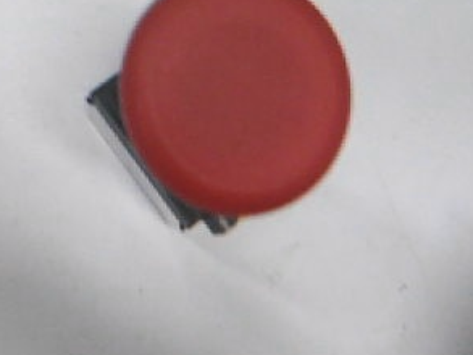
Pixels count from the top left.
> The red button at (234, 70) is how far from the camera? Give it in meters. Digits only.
0.126
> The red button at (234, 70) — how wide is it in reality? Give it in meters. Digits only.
0.038
